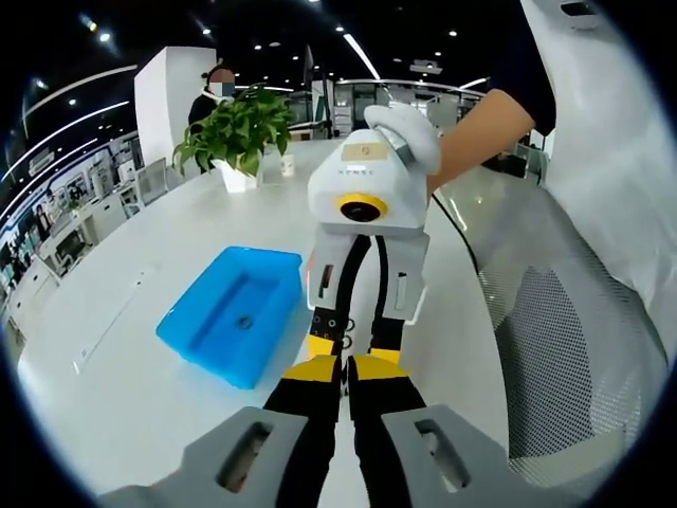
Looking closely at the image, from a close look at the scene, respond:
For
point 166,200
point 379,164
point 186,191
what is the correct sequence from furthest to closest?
point 186,191
point 166,200
point 379,164

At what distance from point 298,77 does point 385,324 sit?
233.35 inches

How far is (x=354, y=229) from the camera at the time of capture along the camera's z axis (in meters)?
0.155

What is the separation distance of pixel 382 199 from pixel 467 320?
21.0 cm

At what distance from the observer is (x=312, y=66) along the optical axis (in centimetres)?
136.0

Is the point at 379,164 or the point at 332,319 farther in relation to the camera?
the point at 332,319

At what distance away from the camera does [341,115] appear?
5321 mm

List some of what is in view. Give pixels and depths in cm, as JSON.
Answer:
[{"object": "potted plant", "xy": [233, 138], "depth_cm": 50.5}]

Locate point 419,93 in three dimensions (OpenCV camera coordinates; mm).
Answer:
(2037, -4283, 4526)

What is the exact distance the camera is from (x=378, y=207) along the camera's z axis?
0.117 meters

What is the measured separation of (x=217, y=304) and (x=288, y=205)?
332 millimetres

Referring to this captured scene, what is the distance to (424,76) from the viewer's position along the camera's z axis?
4131 mm

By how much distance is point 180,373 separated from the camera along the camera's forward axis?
0.181 meters

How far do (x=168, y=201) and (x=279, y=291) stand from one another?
34.29 inches

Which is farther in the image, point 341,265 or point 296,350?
point 296,350

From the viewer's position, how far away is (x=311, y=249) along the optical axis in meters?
0.374

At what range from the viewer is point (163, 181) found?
179.4 cm

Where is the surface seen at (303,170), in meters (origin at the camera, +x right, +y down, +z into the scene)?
(-0.153, -0.328, 0.817)
